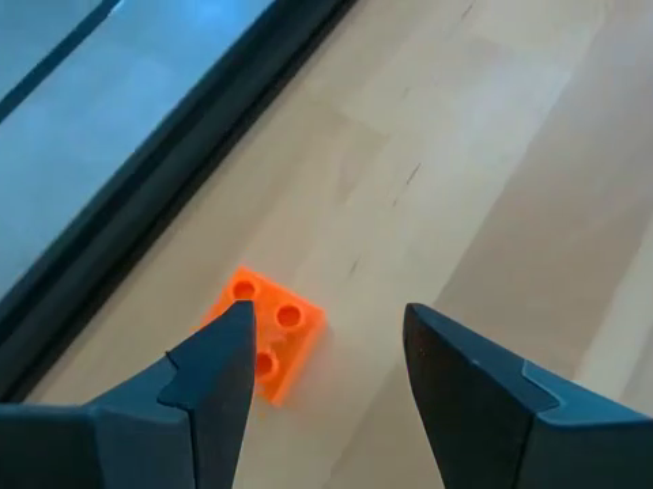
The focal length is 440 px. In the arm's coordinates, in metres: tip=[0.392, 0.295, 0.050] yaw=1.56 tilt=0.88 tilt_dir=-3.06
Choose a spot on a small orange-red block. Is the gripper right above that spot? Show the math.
Small orange-red block: at (276, 326)
Going straight down, the gripper lands at: (336, 368)
Gap right in the picture ≈ -0.017 m
Gap up in the picture ≈ 0.008 m
Picture right, in the arm's axes = (cos(yaw), sin(yaw)) = (cos(1.56), sin(1.56)) = (0.011, 1.000)
Picture up, in the arm's axes = (-sin(yaw), cos(yaw)) = (-1.000, 0.011)
Move = gap right × picture right + gap up × picture up = -0.017 × (0.011, 1.000) + 0.008 × (-1.000, 0.011) = (-0.008, -0.017) m
Goal = tip + move = (0.392, 0.295) + (-0.008, -0.017) = (0.384, 0.278) m
Distance to move = √((-0.008)² + (-0.017)²) = 0.019 m
Lined up (within 0.02 m)? 0.019 < 0.02, so yes
